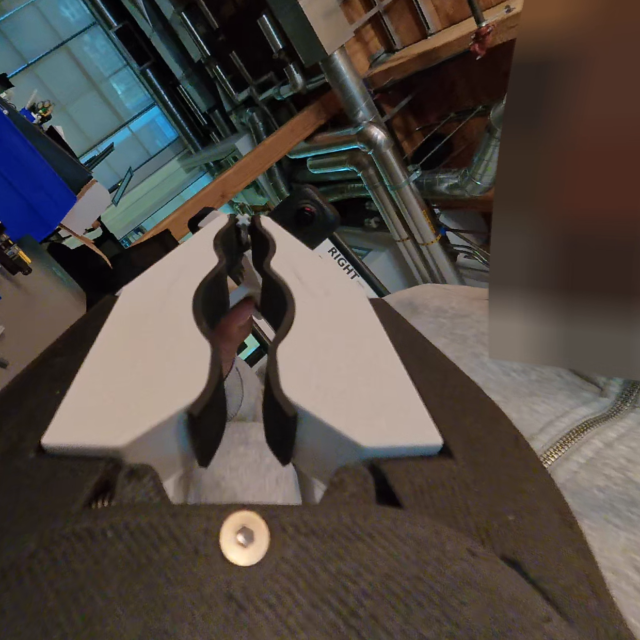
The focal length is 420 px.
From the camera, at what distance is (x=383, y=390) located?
79 millimetres

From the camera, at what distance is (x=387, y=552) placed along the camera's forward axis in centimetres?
5.6

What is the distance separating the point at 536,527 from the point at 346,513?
0.085ft

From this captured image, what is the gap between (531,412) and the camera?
0.884ft

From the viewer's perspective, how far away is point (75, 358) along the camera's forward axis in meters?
0.074

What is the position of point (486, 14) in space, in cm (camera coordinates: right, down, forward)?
(98.0, -183.9, 241.2)

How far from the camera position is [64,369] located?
7.2cm

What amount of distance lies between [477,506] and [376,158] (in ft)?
9.883

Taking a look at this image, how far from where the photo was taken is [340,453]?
0.236 feet

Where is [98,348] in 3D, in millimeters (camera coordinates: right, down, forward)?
(-43, 5, 77)

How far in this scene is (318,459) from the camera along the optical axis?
0.076 meters

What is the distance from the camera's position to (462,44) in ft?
7.733

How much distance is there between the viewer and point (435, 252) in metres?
3.227

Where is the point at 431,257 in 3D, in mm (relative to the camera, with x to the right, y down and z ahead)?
(803, -509, 3278)
